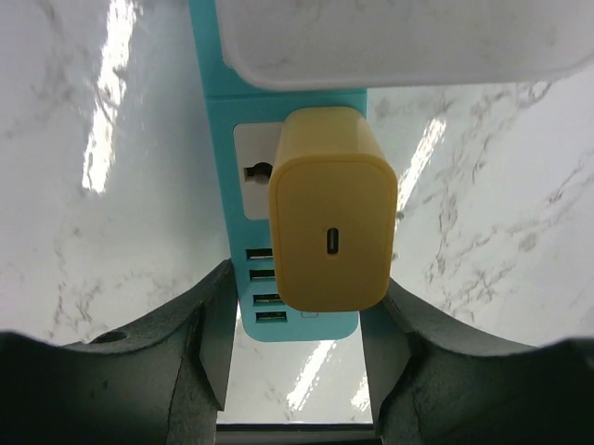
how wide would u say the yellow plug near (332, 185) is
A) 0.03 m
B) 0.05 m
A
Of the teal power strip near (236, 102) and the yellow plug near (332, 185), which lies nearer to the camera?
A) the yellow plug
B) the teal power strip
A
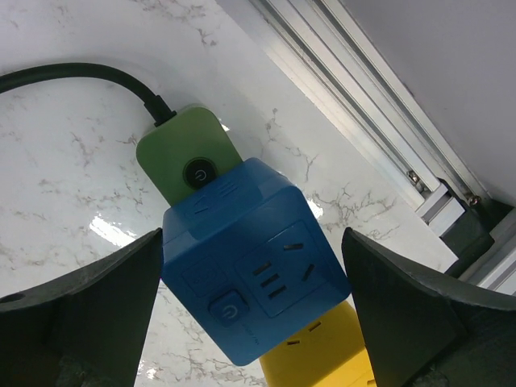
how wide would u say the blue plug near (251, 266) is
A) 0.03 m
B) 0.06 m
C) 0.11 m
B
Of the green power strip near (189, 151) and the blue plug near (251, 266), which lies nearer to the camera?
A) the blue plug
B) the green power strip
A
